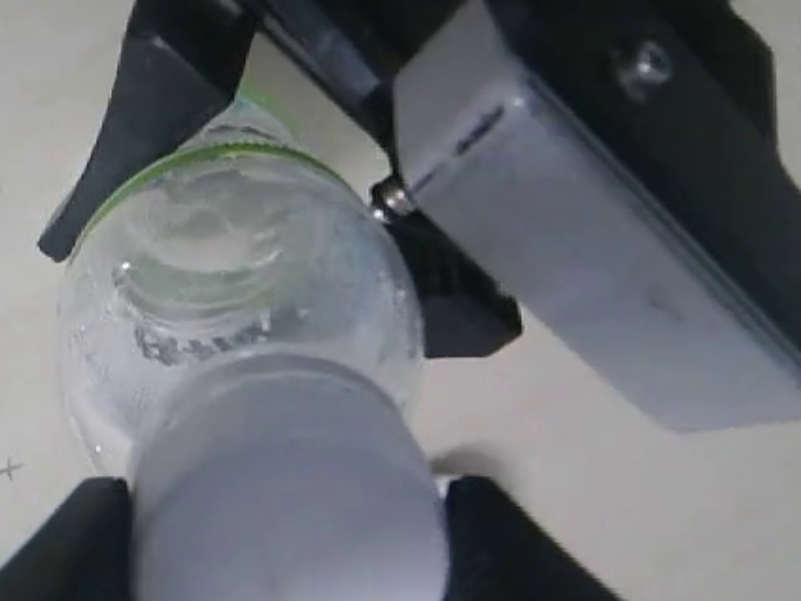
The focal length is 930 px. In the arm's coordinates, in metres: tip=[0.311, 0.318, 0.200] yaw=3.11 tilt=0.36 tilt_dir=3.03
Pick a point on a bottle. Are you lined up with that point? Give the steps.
Bottle: pixel (240, 343)
Going straight down, the gripper lands at: (44, 152)
Offset right in the picture ≈ 0.001 m
Offset up in the picture ≈ 0.017 m (as if seen from straight overhead; perspective puts the point's pixel below the landing spot)
Picture right, in the arm's axes = (cos(yaw), sin(yaw)) = (cos(3.11), sin(3.11)) = (-1.000, 0.032)
Picture up, in the arm's axes = (-sin(yaw), cos(yaw)) = (-0.032, -1.000)
Move = offset right × picture right + offset up × picture up = 0.001 × (-1.000, 0.032) + 0.017 × (-0.032, -1.000) = (-0.002, -0.017) m
Goal = tip + move = (0.311, 0.318) + (-0.002, -0.017) = (0.309, 0.301) m
Length of the move = √((-0.002)² + (-0.017)²) = 0.017 m
Lined up (within 0.02 m)? 0.017 < 0.02, so yes
